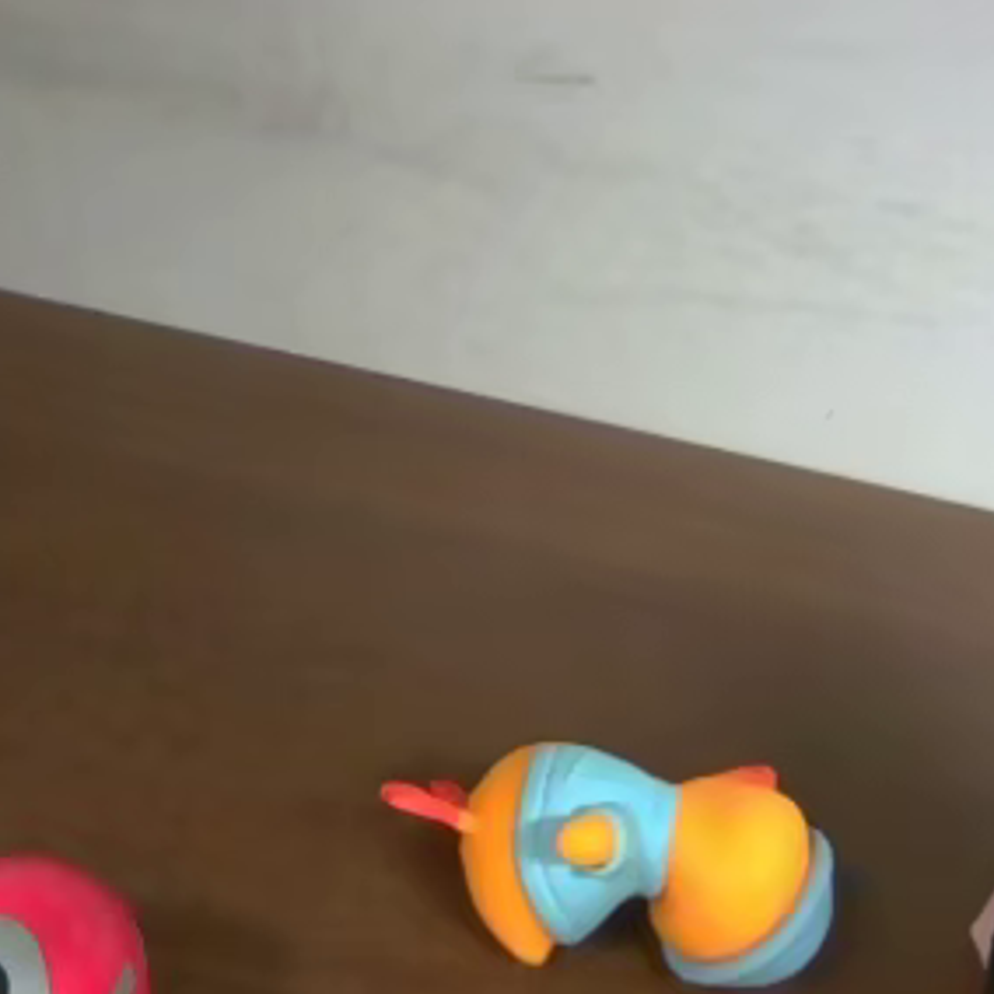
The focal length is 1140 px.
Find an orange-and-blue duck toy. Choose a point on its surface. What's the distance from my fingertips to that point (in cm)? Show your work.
Where the fingertips would meet: pixel (450, 939), depth ≈ 9.5 cm
Orange-and-blue duck toy: pixel (586, 834), depth ≈ 28.2 cm
Ahead = object depth − fingertip depth = 28.2 − 9.5 = 18.7 cm
Right of the fingertips ≈ 3.2 cm
Down from the fingertips ≈ 4.0 cm
Distance = √(ahead² + right² + down²) = √(18.7² + 3.2² + 4.0²) = 19.4 cm
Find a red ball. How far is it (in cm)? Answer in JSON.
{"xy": [19, 936], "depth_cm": 21.7}
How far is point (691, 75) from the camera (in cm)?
53.5
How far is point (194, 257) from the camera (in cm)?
60.9
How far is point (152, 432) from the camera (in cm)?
52.2
